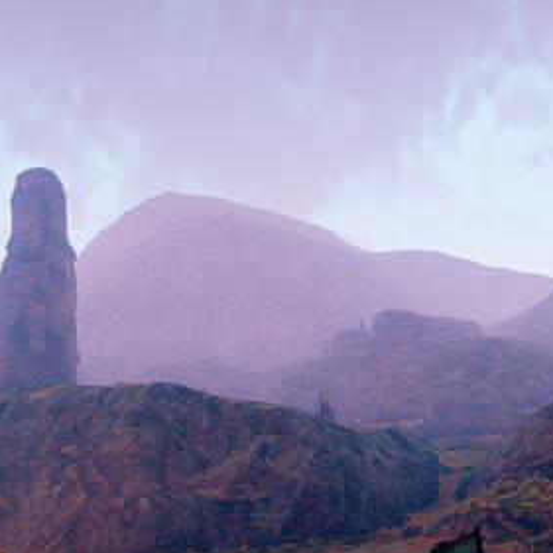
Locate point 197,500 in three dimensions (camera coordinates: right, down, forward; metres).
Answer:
(-4.88, 14.18, 38.50)

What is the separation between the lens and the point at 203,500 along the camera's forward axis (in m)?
38.5

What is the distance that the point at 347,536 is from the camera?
36221 mm

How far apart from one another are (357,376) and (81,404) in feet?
114

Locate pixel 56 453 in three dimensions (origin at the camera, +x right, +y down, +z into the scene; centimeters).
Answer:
(-1618, 1341, 4724)

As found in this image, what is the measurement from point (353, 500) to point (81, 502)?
57.0 feet

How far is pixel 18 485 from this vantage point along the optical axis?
152ft

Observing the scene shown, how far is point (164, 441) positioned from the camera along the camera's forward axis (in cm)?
4413

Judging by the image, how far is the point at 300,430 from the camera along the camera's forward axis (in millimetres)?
44036

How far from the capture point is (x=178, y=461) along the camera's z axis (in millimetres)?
41555

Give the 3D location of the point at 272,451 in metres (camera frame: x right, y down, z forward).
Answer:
(-0.21, 11.98, 41.51)

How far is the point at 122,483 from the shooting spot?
4059 cm

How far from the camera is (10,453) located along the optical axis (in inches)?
1953

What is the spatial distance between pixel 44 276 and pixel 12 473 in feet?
103

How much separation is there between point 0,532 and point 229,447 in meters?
15.8

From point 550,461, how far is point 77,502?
29.3 m

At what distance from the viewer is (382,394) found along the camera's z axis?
72230mm
